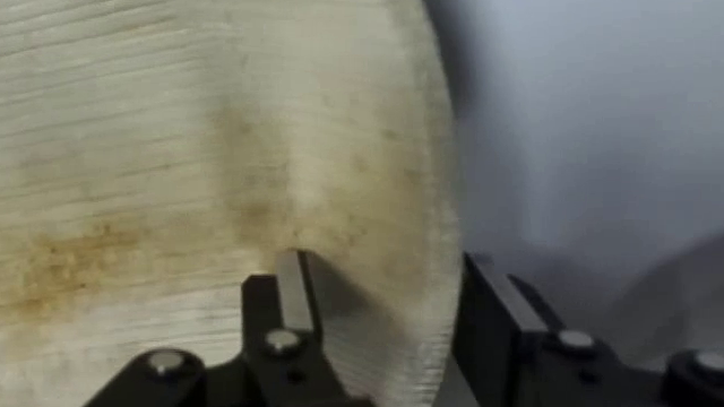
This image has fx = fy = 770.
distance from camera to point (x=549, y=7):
0.178 metres
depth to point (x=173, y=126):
0.199 metres
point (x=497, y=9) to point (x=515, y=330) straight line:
0.069 metres
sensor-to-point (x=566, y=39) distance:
0.182 metres
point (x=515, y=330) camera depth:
0.165 metres
